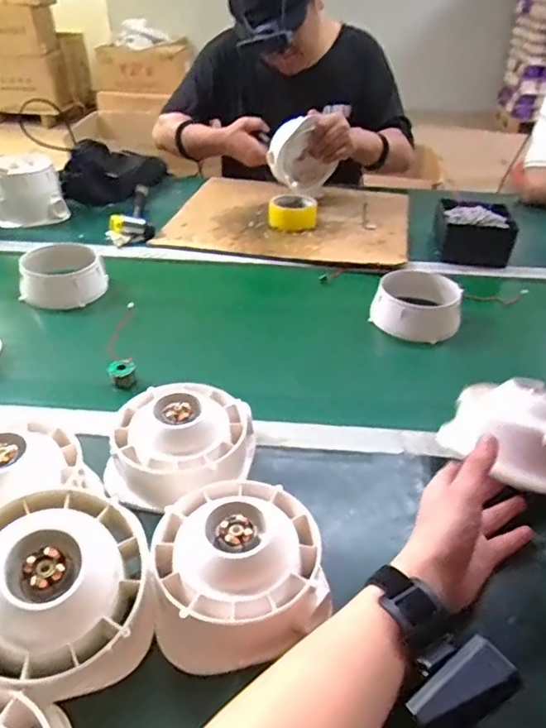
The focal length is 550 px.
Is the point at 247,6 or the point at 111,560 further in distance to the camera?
the point at 247,6

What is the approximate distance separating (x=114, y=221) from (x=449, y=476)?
2.556ft

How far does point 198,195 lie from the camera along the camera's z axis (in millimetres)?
1171

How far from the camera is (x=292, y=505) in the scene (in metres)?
0.46

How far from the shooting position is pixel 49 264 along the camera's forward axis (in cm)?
84.1

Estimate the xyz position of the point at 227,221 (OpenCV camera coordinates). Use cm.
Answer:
(-9.0, -28.0, 107.9)

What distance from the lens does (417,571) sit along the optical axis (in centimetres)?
39.8

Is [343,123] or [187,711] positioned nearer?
[187,711]

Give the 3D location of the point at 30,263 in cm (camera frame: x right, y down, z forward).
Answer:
(-36.0, -14.9, 81.6)

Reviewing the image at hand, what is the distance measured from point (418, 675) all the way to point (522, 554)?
0.600 feet

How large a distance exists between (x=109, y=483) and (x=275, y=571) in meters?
0.21

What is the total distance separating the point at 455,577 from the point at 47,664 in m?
0.28

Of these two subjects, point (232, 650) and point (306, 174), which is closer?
point (232, 650)

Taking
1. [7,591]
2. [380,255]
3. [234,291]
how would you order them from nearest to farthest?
[7,591]
[234,291]
[380,255]

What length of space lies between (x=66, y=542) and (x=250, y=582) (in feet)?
0.43

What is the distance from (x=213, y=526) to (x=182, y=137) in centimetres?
109.0

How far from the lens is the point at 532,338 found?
81.7 cm

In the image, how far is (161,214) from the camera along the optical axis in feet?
3.56

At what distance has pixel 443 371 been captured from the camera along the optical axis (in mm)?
750

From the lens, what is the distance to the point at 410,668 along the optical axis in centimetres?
35.2

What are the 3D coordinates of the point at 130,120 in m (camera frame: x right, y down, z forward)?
(-0.522, -0.891, 2.012)

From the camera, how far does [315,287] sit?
34.71 inches

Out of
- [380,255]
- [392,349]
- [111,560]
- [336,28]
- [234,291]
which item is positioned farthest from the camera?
[336,28]
